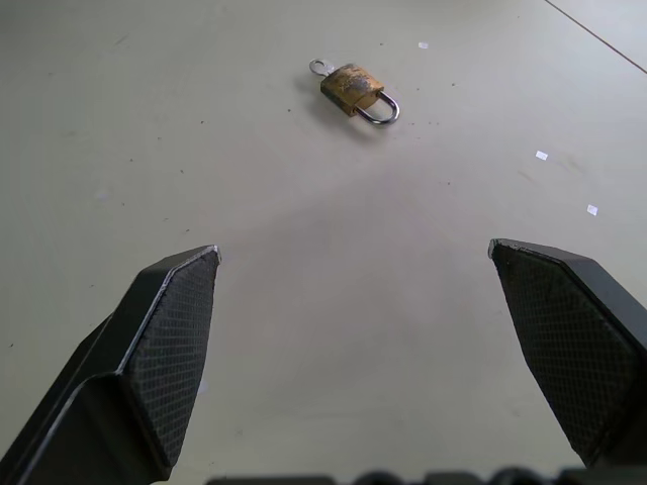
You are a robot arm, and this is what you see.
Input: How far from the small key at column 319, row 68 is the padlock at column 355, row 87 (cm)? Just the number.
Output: 3.3
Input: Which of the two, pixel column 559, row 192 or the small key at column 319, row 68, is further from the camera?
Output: small key at column 319, row 68
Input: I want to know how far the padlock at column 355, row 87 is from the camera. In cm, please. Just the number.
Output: 20.8
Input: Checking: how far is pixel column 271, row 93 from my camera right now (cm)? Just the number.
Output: 21.6
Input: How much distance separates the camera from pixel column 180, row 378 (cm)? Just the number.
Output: 7.3
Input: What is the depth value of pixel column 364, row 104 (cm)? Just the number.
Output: 21.4
